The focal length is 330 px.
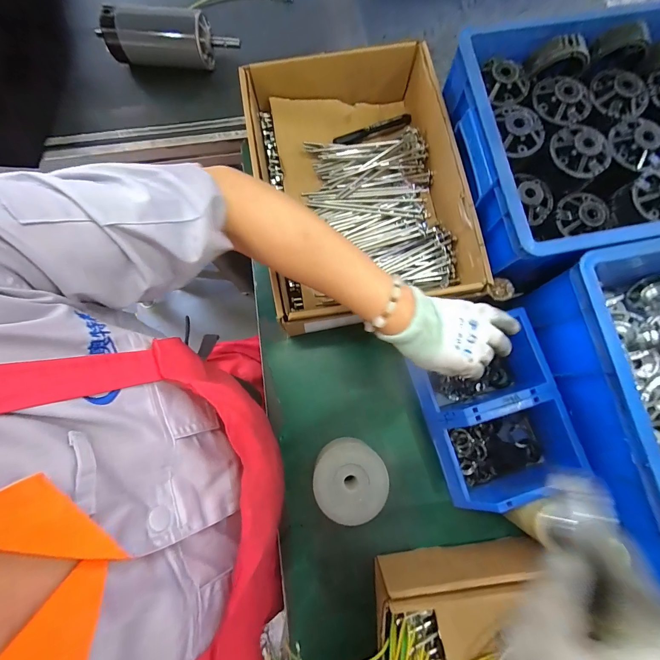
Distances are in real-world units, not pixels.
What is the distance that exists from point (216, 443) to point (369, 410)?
24.1 cm

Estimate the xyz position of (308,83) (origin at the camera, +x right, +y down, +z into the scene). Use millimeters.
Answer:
(-31, -363, 479)

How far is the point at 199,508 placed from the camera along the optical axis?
230 millimetres

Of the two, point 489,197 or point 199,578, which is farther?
point 489,197

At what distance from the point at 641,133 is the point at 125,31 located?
0.760 metres

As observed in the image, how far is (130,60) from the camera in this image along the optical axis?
56.0cm

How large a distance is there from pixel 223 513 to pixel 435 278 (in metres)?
0.368

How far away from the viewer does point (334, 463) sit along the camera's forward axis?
1.251ft

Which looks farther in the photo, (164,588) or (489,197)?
(489,197)

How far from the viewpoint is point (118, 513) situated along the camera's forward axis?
0.182 m

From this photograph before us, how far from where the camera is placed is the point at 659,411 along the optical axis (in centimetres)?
39.9

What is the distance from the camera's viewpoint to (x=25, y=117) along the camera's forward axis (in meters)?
0.521

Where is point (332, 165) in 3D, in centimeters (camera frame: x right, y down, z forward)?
(0.4, -23.3, 46.2)

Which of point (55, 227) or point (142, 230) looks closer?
point (55, 227)

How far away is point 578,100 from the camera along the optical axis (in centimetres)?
40.0

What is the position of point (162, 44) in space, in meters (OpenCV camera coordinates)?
(-0.275, -0.470, 0.536)

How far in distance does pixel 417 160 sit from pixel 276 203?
301 millimetres

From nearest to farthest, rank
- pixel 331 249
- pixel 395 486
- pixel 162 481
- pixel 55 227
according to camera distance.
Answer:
pixel 55 227 → pixel 162 481 → pixel 331 249 → pixel 395 486

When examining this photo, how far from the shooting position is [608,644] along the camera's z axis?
0.186 meters

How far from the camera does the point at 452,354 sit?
1.076 ft

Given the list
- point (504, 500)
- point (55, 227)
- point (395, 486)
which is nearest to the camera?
point (55, 227)

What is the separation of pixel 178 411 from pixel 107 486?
2.56 inches

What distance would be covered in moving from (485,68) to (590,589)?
53.9cm
